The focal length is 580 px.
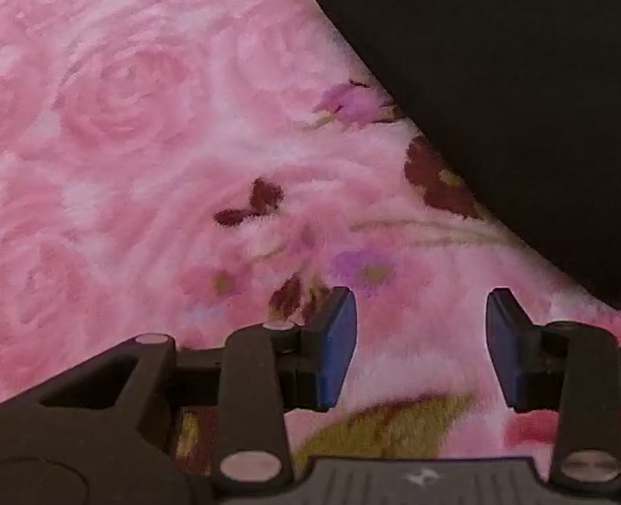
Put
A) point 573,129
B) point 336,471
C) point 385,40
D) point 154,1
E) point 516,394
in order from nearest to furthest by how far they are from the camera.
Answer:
point 336,471 < point 516,394 < point 573,129 < point 385,40 < point 154,1

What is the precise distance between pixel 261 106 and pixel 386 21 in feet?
0.244

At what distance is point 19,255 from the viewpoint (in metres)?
0.251

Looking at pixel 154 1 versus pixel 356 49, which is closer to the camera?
pixel 356 49

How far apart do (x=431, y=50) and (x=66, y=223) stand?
187mm

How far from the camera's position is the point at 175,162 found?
26.3 cm

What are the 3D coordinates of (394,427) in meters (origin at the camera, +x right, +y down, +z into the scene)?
(0.026, 0.059, 0.190)

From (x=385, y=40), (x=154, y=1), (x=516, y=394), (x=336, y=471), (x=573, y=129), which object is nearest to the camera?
(x=336, y=471)

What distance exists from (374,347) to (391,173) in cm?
7.6

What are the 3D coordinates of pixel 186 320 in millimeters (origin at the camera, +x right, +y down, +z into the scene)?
(-48, 27, 224)

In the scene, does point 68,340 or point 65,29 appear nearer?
point 68,340

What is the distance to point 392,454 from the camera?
0.609 feet

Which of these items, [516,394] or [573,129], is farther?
[573,129]

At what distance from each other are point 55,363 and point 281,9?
21.6 centimetres

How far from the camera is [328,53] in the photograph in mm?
282

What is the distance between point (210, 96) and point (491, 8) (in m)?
0.146

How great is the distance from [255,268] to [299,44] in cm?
12.7

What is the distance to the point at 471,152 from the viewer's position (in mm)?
228

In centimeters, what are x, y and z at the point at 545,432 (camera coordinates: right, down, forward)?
(7.6, 6.3, 18.1)

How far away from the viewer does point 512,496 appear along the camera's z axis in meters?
0.059

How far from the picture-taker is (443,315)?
0.207m

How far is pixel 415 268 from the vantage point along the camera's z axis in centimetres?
21.8

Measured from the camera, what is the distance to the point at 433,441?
0.186 meters
